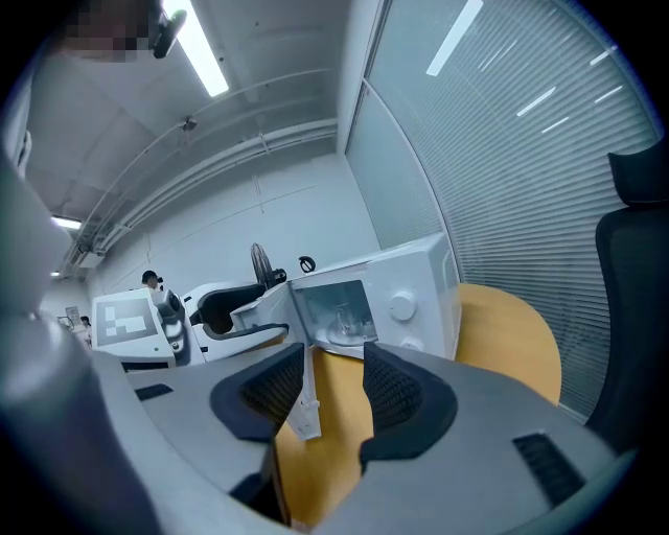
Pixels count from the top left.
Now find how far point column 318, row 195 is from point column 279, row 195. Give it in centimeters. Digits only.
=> 57
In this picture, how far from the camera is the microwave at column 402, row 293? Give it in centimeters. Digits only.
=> 21
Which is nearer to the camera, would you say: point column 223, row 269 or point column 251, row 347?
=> point column 251, row 347
